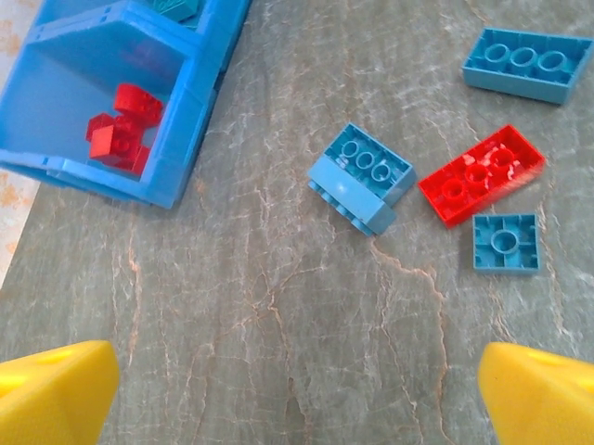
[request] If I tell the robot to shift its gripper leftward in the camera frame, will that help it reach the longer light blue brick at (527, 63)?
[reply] no
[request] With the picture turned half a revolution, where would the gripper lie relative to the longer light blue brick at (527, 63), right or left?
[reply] right
